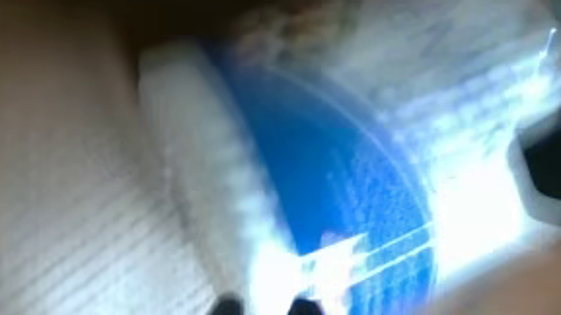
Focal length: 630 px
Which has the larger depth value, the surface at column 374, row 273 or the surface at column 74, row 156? the surface at column 74, row 156
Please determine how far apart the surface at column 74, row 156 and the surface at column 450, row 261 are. about 101 mm
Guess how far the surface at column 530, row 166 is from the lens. about 102 mm
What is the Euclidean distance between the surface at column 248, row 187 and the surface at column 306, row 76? about 26 mm
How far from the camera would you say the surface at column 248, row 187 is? about 114 mm
